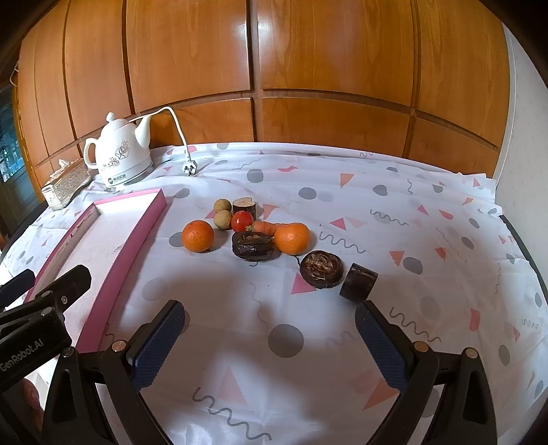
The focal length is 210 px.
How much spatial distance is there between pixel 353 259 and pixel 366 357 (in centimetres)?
11.6

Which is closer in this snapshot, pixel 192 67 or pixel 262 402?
pixel 262 402

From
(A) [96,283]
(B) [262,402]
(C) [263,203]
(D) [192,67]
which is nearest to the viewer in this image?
(B) [262,402]

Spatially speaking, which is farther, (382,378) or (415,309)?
(415,309)

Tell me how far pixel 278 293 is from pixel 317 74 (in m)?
0.448

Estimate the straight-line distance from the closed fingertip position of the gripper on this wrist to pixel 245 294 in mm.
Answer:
79

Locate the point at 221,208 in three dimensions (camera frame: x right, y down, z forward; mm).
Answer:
(-66, -41, 283)

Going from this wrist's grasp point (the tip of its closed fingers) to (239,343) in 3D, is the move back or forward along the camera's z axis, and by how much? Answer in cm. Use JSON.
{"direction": "forward", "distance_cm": 3.3}

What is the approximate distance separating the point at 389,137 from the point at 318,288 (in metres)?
0.436

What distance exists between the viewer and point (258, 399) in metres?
0.124

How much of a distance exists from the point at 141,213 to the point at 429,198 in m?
0.532

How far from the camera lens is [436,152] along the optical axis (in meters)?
0.390

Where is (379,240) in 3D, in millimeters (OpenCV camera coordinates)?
(149, 3, 259)

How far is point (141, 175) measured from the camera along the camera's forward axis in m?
0.435

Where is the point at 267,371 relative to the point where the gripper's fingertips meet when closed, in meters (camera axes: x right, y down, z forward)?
(-0.003, 0.068, 0.013)

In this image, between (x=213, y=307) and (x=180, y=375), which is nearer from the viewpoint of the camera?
(x=180, y=375)

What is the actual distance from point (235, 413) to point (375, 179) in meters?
0.393

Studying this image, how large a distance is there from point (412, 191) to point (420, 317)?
0.261m

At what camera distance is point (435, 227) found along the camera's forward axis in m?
0.275

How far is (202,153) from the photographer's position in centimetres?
47.4

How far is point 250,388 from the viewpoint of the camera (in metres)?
0.132

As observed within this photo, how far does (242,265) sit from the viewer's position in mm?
231

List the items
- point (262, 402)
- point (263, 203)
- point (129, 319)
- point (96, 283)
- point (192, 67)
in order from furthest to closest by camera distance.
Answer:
point (192, 67) → point (263, 203) → point (96, 283) → point (129, 319) → point (262, 402)

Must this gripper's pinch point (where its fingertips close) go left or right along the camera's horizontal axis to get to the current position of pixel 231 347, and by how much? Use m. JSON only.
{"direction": "left", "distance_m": 0.033}

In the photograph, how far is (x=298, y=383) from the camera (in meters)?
0.134

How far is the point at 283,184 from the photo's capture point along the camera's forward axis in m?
0.362

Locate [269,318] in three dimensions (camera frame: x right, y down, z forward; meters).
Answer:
(0.000, 0.072, 0.181)
